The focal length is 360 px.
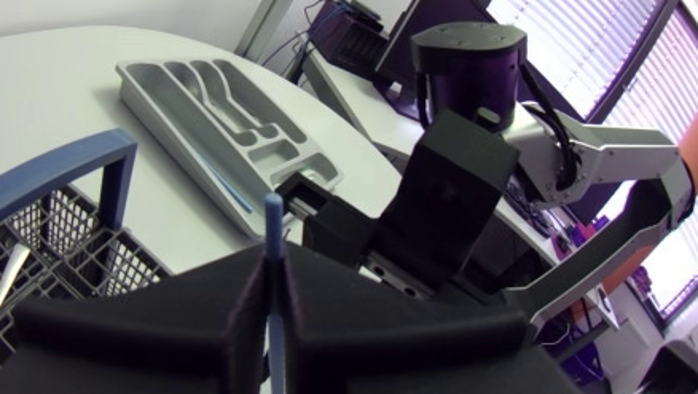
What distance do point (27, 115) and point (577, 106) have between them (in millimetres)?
2885

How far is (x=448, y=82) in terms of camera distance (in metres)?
0.179

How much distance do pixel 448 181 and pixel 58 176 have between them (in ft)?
0.553

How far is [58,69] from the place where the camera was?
426 millimetres

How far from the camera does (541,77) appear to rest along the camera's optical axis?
1515mm

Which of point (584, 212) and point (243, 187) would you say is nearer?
point (243, 187)

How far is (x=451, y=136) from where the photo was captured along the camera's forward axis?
0.483ft

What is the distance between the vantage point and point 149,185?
415mm

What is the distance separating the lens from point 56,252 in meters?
0.175

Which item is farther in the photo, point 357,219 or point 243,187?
point 243,187

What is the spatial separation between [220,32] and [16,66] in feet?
2.794

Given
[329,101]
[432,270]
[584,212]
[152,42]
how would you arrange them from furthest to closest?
[584,212], [329,101], [152,42], [432,270]

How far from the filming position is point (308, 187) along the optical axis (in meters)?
0.199

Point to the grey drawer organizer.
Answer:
(217,110)

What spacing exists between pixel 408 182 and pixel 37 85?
0.559m

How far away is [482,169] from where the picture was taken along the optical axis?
138mm

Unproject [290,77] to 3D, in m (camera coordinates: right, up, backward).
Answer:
(-0.244, 0.517, -1.489)

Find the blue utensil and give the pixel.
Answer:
(271,240)

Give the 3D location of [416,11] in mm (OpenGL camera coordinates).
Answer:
(252, 611, -1098)
